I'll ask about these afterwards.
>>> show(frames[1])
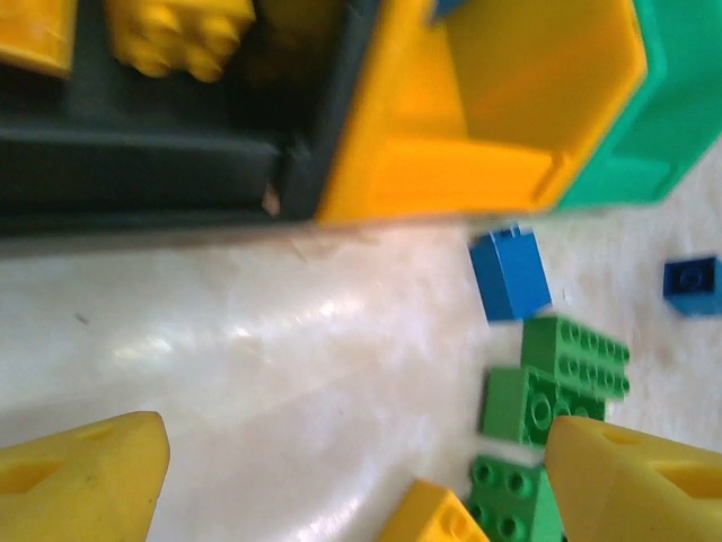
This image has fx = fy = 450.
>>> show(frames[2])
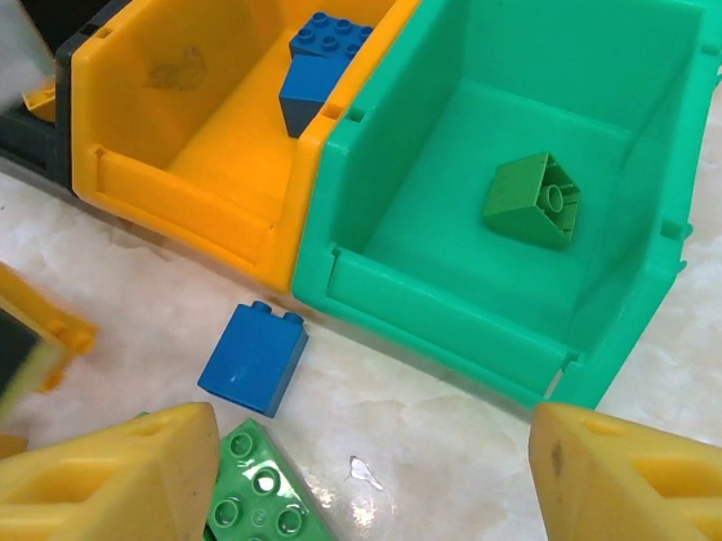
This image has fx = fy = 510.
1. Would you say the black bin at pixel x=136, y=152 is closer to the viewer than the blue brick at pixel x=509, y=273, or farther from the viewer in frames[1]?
closer
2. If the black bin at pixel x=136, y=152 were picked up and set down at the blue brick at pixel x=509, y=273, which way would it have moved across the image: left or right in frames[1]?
right
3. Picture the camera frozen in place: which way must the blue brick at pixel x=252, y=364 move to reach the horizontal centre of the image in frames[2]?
right
